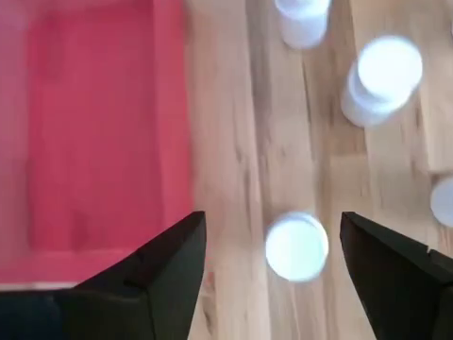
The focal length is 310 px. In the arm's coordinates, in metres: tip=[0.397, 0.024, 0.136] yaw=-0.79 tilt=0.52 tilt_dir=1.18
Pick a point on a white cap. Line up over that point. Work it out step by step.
White cap: at (296, 249)
Spot straight below the gripper: (292, 216)
Offset right in the picture ≈ 0.002 m
Offset up in the picture ≈ -0.019 m
Picture right, in the arm's axes = (cos(yaw), sin(yaw)) = (cos(-0.79), sin(-0.79)) = (0.704, -0.710)
Picture up, in the arm's axes = (-sin(yaw), cos(yaw)) = (0.710, 0.704)
Move = offset right × picture right + offset up × picture up = 0.002 × (0.704, -0.710) + (-0.019) × (0.710, 0.704) = (-0.012, -0.015) m
Goal = tip + move = (0.397, 0.024) + (-0.012, -0.015) = (0.385, 0.009) m
Length of the move = √((-0.012)² + (-0.015)²) = 0.019 m
Already lined up (within 0.02 m)? 0.019 < 0.02, so yes
